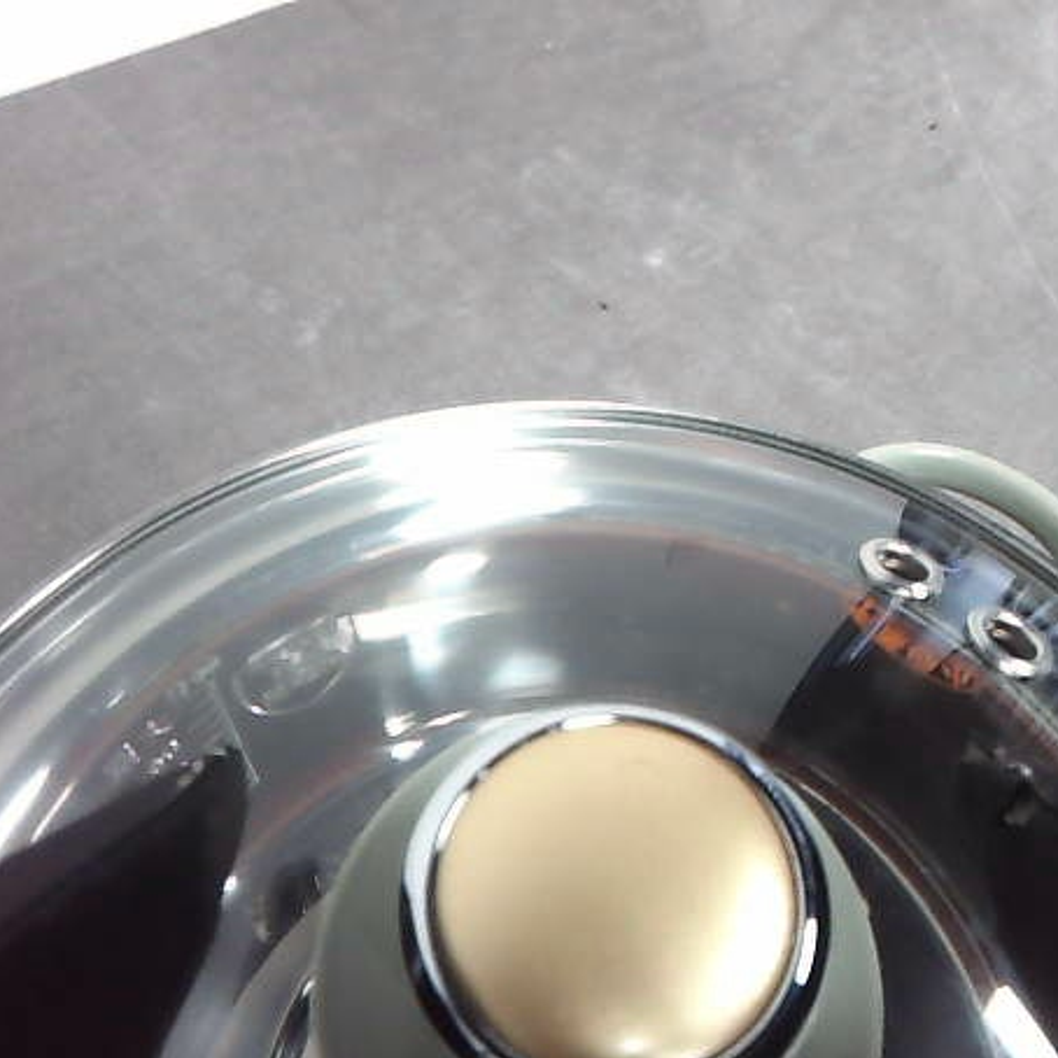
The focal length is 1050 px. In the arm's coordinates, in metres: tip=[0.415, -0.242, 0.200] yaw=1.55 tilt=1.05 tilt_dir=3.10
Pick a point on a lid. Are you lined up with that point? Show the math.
Lid: pixel (404, 588)
Where the gripper would land if lowered vertically: (604, 774)
Gap right in the image ≈ -0.039 m
Gap up in the image ≈ 0.069 m
Image right, in the arm's axes = (cos(yaw), sin(yaw)) = (cos(1.55), sin(1.55)) = (0.021, 1.000)
Image up, in the arm's axes = (-sin(yaw), cos(yaw)) = (-1.000, 0.021)
Move = gap right * image right + gap up * image up = -0.039 * (0.021, 1.000) + 0.069 * (-1.000, 0.021) = (-0.070, -0.038) m
New position = tip + move = (0.415, -0.242) + (-0.070, -0.038) = (0.345, -0.280) m
Distance to move = sqrt((-0.070)^2 + (-0.038)^2) = 0.080 m
Lined up (within 0.02 m)? 0.080 >= 0.02, so no
